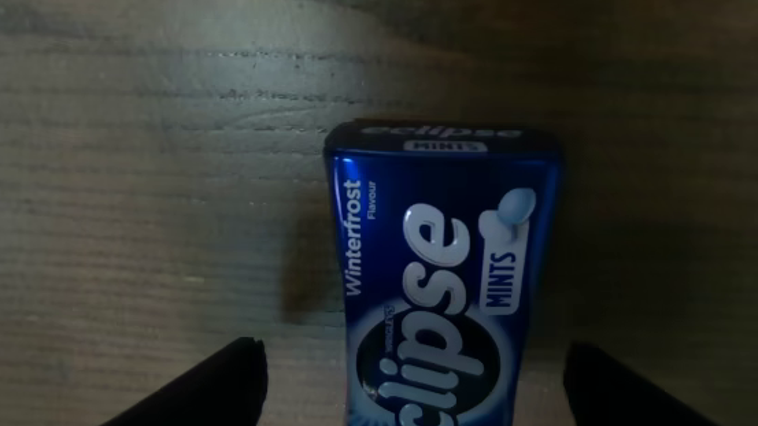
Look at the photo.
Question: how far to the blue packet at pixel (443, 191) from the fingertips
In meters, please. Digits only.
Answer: 0.044

